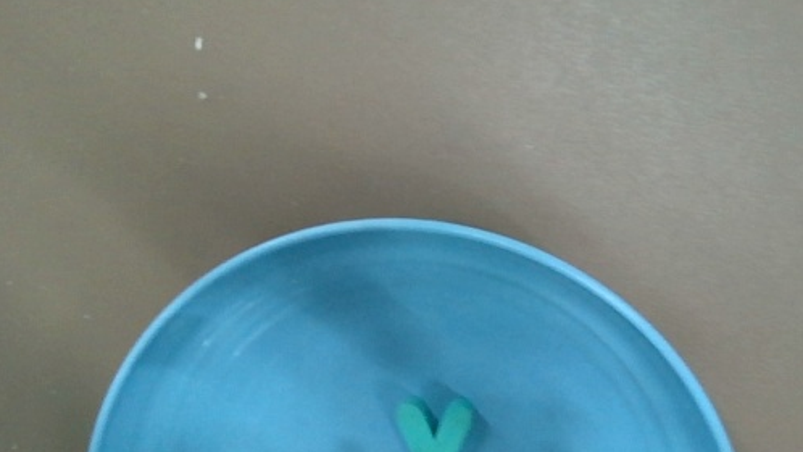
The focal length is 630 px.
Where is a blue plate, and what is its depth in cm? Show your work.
Pixel: (284, 362)
Opposite edges: (95, 430), (723, 430)
Apparent size = 723 - 95 = 628 px
True size ≈ 18.1 cm
Depth = focal length · true size / apparent size = 630 · 18.1 / 628 = 18.2 cm
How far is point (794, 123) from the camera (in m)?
0.178
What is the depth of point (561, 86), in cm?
18.3
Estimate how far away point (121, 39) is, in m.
0.195
